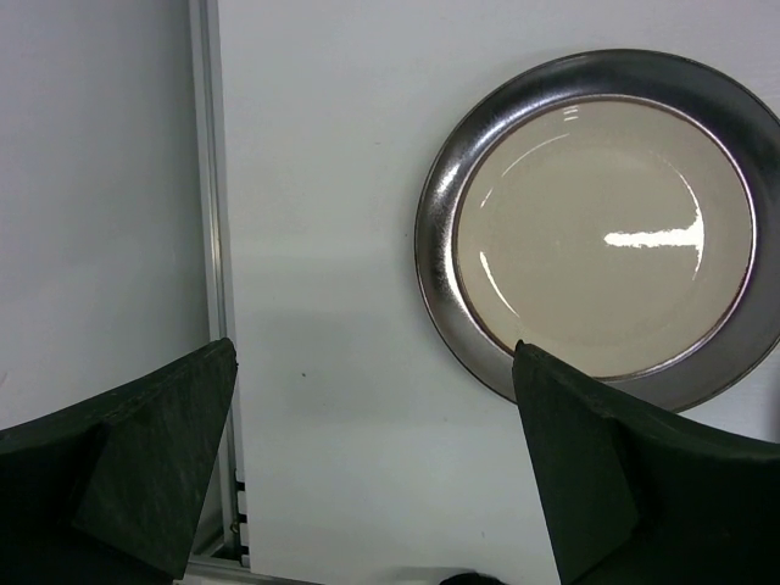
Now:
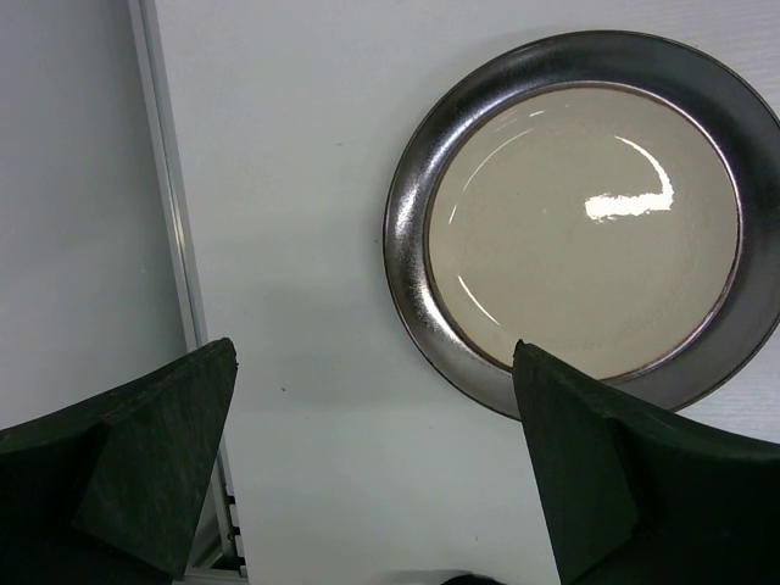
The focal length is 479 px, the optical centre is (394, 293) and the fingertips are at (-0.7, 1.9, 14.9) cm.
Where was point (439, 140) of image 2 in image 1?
[474, 141]
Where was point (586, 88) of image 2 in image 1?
[613, 101]
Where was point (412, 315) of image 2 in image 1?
[438, 301]
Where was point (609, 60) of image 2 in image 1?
[636, 76]
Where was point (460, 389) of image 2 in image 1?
[479, 379]
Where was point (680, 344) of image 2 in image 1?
[693, 345]
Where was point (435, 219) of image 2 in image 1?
[464, 214]
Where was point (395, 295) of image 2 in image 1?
[423, 282]
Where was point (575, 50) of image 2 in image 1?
[605, 65]
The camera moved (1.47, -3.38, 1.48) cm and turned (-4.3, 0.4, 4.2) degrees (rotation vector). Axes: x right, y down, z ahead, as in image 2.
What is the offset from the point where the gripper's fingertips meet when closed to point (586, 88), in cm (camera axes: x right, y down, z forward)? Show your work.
In image 1: (613, 101)
Lens distortion: small
Without the rotation = (613, 101) rotated by (4.3, -0.4, -4.2) degrees = (600, 42)
Disparity in y = 42 - 88 = -46 px
Pixels from centre = 42 - 293 = -251 px
Depth = (focal length * move down - pixels from centre * move ahead) / disparity = (479 * (-3.38) - (-251) * 1.48) / (-46) = (-1619.02 - (-371.48)) / (-46) = -1247.54 / (-46) = 27.1 cm
Right of the camera = (x - centre x) * depth / focal length = (586 - 394) * 27.1 / 479 = 10.9 cm
Down from the camera = (y - centre y) * depth / focal length = (88 - 293) * 27.1 / 479 = -11.6 cm
Offset = (right, down, depth) - fingertips = (10.9, -11.6, 27.1) - (-0.7, 1.9, 14.9) = (11.6, -13.5, 12.2) cm
Is that point where the fingertips would close? no
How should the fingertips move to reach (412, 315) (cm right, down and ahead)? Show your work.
In image 1: (438, 301)
Lens distortion: small
Without the rotation = (438, 301) rotated by (4.3, -0.4, -4.2) degrees = (434, 262)
Disparity in y = 262 - 315 = -53 px
Pixels from centre = 262 - 293 = -31 px
Depth = (focal length * move down - pixels from centre * move ahead) / disparity = (479 * (-3.38) - (-31) * 1.48) / (-53) = (-1619.02 - (-45.88)) / (-53) = -1573.14 / (-53) = 29.7 cm
Right of the camera = (x - centre x) * depth / focal length = (412 - 394) * 29.7 / 479 = 1.1 cm
Down from the camera = (y - centre y) * depth / focal length = (315 - 293) * 29.7 / 479 = 1.4 cm
Offset = (right, down, depth) - fingertips = (1.1, 1.4, 29.7) - (-0.7, 1.9, 14.9) = (1.8, -0.5, 14.8) cm
Is that point where the fingertips would close? no
